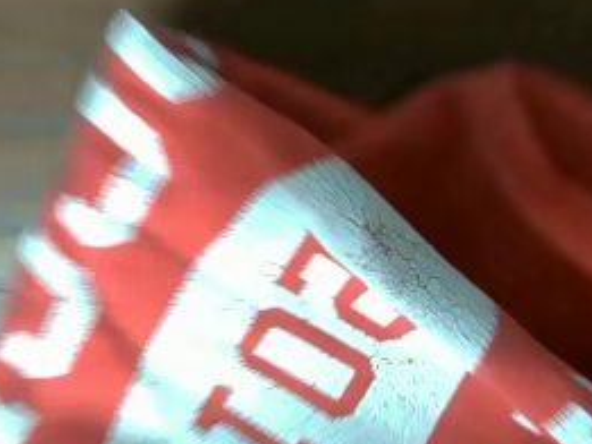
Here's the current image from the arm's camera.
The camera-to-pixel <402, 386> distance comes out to 5.7 inches.
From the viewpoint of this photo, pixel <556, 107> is 6.7 inches away.
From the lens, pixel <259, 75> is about 6.5 inches away.
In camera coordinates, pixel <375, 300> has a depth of 5.5 inches.
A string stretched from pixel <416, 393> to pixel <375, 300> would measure 0.8 inches.
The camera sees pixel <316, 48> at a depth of 6.7 inches.
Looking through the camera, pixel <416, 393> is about 5.7 inches away.
